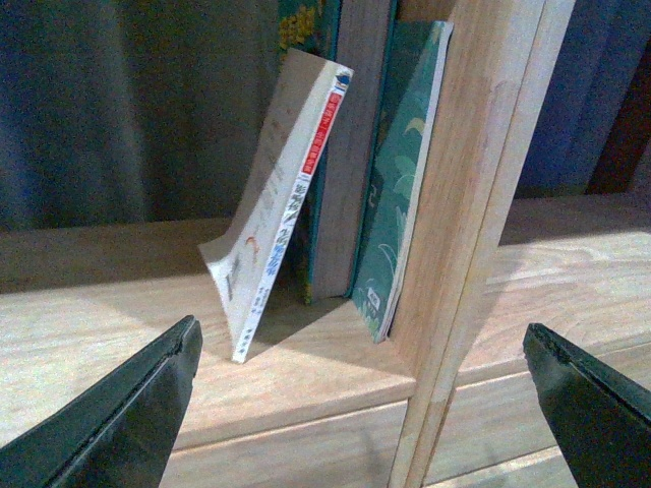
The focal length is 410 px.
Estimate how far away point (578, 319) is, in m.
0.372
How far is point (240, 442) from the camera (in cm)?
25.7
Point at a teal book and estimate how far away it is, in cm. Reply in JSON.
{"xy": [419, 45], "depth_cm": 23.5}
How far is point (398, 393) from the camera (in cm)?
28.7
